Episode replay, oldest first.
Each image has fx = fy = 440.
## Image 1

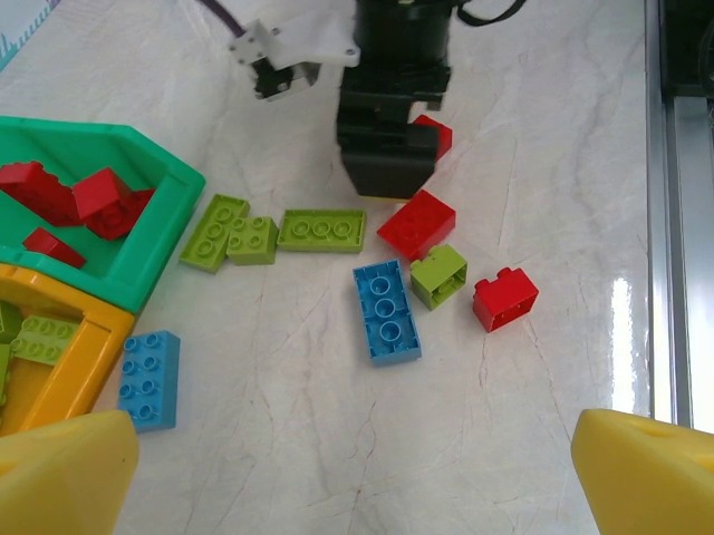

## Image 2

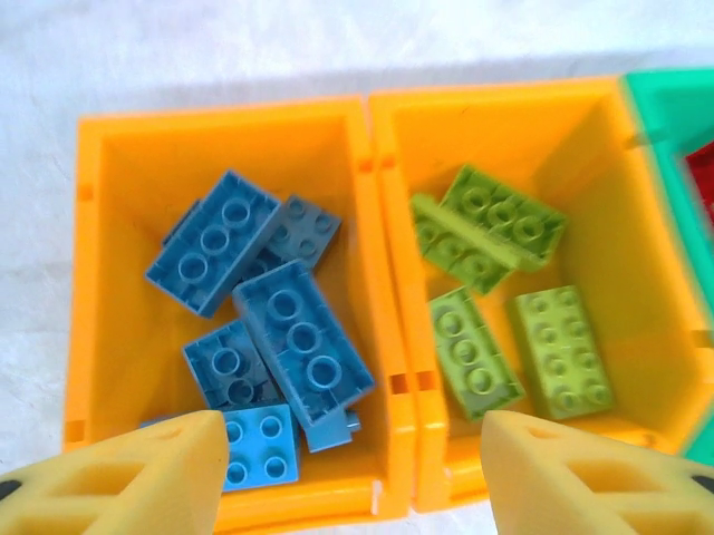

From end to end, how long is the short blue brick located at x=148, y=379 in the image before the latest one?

6.5 cm, roughly.

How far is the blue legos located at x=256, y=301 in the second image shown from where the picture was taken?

Somewhere near 18.7 cm.

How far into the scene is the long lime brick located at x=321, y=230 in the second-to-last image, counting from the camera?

Estimated at 33.2 cm.

